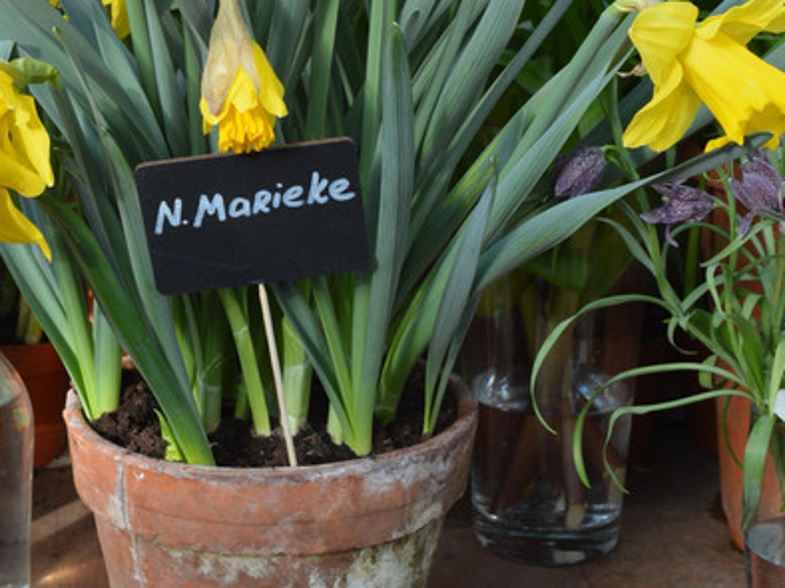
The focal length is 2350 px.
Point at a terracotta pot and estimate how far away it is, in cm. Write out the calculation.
Pixel: (734, 467)
Opposite edges: (728, 395), (746, 545)
Span in the image = sqrt((746 - 728)^2 + (545 - 395)^2) = 151 px
True span: about 8.6 cm
Depth = focal length * true span / span in the image = 2350 * 8.6 / 151 = 133.8 cm
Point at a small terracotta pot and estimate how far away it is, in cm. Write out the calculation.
Pixel: (42, 395)
Opposite edges: (34, 345), (52, 459)
Span in the image = sqrt((52 - 34)^2 + (459 - 345)^2) = 115 px
True span: about 7.3 cm
Depth = focal length * true span / span in the image = 2350 * 7.3 / 115 = 149.2 cm
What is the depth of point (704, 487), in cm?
145.2
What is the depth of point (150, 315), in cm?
117.1
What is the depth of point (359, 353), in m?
1.171
